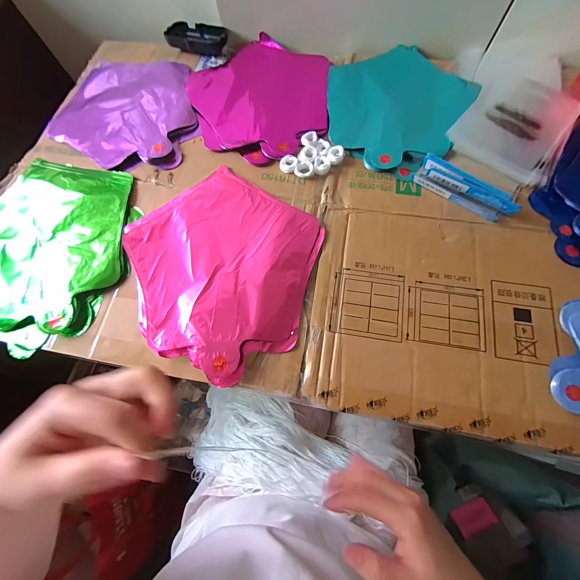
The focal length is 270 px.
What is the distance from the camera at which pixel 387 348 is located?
0.30m

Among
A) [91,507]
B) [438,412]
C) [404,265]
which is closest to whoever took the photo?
[438,412]

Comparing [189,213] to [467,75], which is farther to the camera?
[467,75]

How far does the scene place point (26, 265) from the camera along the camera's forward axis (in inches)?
13.67

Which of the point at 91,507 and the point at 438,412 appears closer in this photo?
the point at 438,412

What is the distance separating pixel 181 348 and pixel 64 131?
1.415ft

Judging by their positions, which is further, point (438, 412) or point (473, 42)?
point (473, 42)

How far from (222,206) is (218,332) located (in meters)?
0.17

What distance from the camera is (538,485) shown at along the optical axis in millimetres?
541

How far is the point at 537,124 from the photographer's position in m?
0.38

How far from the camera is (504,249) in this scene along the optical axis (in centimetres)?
32.7

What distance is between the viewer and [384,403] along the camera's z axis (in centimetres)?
28.3

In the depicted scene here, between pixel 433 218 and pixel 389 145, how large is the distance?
12.6 cm

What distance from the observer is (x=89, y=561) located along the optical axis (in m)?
0.64

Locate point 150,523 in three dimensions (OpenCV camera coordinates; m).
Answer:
(-0.342, 0.574, 0.659)

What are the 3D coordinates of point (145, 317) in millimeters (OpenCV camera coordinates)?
(-169, 32, 312)

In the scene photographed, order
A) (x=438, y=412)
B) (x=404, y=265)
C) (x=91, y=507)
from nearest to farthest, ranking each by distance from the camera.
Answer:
1. (x=438, y=412)
2. (x=404, y=265)
3. (x=91, y=507)

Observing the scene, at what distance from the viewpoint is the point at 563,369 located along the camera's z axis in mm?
279

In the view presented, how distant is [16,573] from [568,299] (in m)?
0.59

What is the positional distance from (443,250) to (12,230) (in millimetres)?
579

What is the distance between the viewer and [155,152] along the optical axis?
39.8cm

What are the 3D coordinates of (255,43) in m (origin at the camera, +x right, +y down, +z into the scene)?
(-0.065, -0.458, 0.500)

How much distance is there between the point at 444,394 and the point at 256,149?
0.40m
